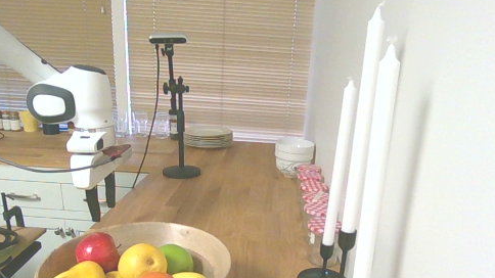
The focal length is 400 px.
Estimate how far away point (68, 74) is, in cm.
85.0
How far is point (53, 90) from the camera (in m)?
0.840
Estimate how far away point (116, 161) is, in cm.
100.7
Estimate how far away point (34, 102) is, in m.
0.847
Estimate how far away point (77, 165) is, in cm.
84.9
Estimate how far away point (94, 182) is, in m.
0.887
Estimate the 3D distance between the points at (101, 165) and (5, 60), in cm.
32.4
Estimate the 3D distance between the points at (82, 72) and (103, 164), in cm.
21.0
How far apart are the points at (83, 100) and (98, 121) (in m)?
0.052
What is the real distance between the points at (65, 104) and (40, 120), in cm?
7.3
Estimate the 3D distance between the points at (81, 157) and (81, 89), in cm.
14.6
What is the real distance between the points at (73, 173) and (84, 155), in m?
0.044
